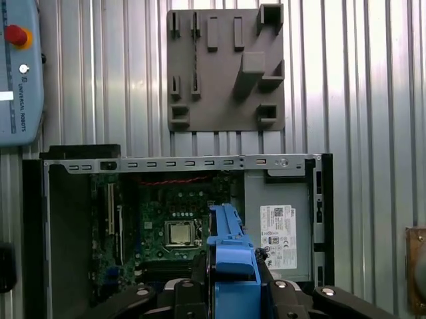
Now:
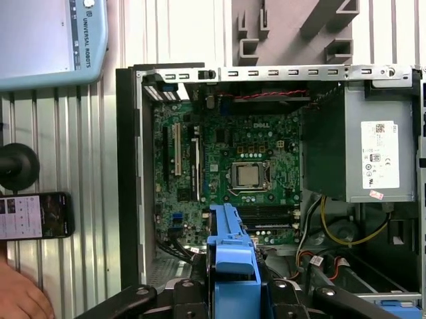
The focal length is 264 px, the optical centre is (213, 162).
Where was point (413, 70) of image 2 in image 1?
[306, 160]
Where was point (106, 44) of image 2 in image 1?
[41, 109]
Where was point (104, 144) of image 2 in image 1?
hidden
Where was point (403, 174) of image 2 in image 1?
[300, 256]
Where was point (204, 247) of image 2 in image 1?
hidden
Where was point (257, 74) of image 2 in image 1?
[155, 165]
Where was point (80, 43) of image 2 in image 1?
[16, 107]
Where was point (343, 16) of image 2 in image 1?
[269, 82]
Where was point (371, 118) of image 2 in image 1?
[270, 202]
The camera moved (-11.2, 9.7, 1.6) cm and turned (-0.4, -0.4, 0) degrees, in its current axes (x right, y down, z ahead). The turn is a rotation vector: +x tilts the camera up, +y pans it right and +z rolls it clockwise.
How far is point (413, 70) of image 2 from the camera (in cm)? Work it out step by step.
Same point in image 1: (306, 160)
Lens distortion: small
Without the rotation = (306, 160) rotated by (0.4, 0.4, 0) degrees = (308, 158)
Parallax in x = 308 - 413 = -105 px
Pixels from centre = 308 - 213 = 95 px
Depth = (focal length · move right - pixels from centre · move ahead) / parallax = (264 · (-11.2) - 95 · 1.6) / (-105) = (-2956.8 - 152) / (-105) = -3108.8 / (-105) = 29.6 cm
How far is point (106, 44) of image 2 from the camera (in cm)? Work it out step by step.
Same point in image 1: (41, 109)
Lens distortion: small
Without the rotation = (41, 109) rotated by (0.4, 0.4, 0) degrees = (43, 107)
Parallax in x = 43 - 106 = -63 px
Pixels from centre = 43 - 213 = -170 px
Depth = (focal length · move right - pixels from centre · move ahead) / parallax = (264 · (-11.2) - (-170) · 1.6) / (-63) = (-2956.8 - (-272)) / (-63) = -2684.8 / (-63) = 42.6 cm
